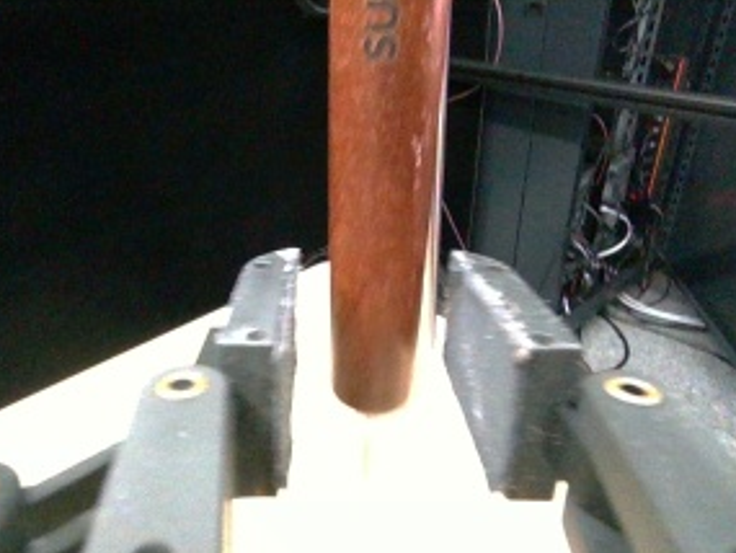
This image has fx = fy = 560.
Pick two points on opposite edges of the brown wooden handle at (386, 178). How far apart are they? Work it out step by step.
Physical span ≈ 1.7 cm
Opposite edges: (331, 178), (437, 178)
Apparent span = 437 - 331 = 106 px
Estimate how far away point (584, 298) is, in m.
1.632
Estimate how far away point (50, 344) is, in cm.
109.8
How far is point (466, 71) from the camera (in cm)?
135.1
